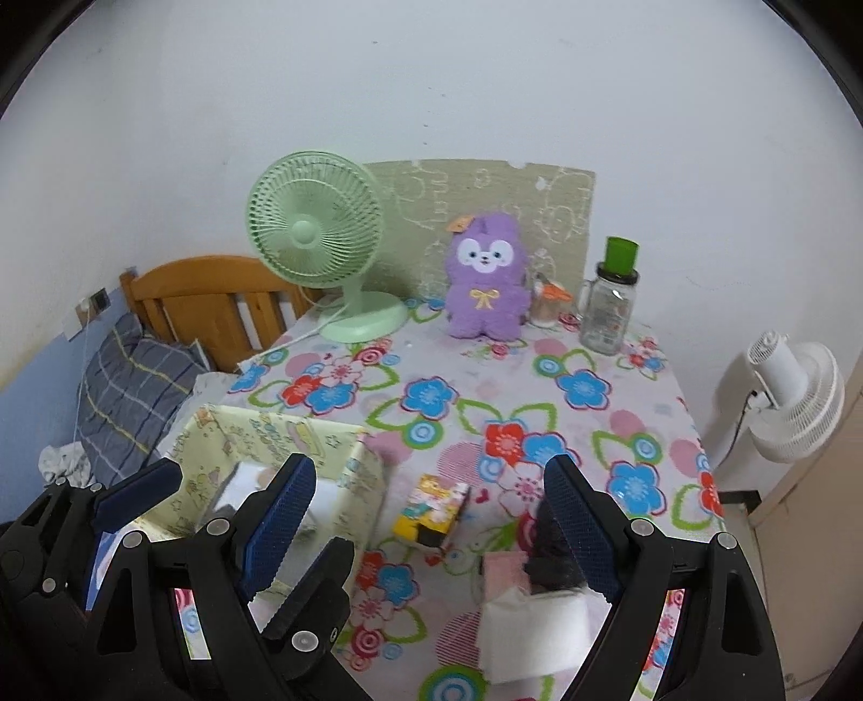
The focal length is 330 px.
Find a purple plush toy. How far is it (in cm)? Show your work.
Pixel: (486, 275)
Edges: (447, 276), (526, 276)
Size in the image = 526 − 447 = 79 px
Real size ≈ 13.4 cm
Depth = focal length × real size / size in the image = 330 × 13.4 / 79 = 56.0 cm
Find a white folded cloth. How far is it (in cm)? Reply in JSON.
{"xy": [534, 620], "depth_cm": 20.0}
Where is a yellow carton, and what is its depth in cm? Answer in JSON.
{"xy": [429, 513], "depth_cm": 28.9}
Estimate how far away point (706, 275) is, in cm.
49.1
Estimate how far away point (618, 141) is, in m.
0.409
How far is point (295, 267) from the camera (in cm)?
45.9
